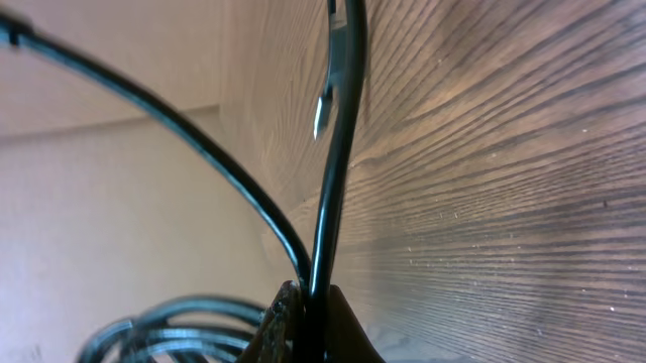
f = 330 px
Does the spot at (x=155, y=135) or the spot at (x=550, y=178) sit farther from the camera?
the spot at (x=155, y=135)
How far away from the viewer does the spot at (x=490, y=307) sit in metres?
0.191 meters
How far is the spot at (x=245, y=292) from where the picture was taken in metres?
0.872 meters
Could you estimate how far the spot at (x=29, y=331) is from the camera in metres?
0.732 meters
Less than 0.051 meters from the camera: is that where the spot at (x=547, y=58) is?
nope
